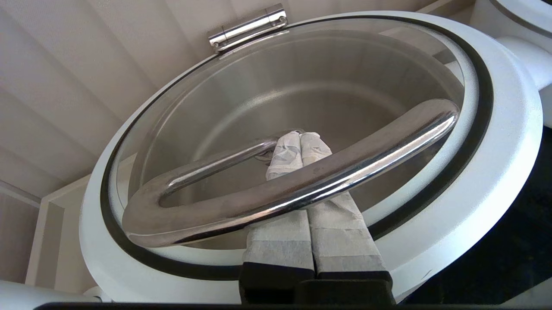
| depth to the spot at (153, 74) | 16.3 in. |
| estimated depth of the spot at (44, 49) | 13.7 in. |
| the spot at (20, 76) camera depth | 14.2 in. |
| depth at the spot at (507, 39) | 11.3 in. |
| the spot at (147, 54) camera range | 15.4 in. |
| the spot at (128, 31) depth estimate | 14.4 in. |
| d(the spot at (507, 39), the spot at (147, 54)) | 17.0 in. |
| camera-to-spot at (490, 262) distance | 10.8 in. |
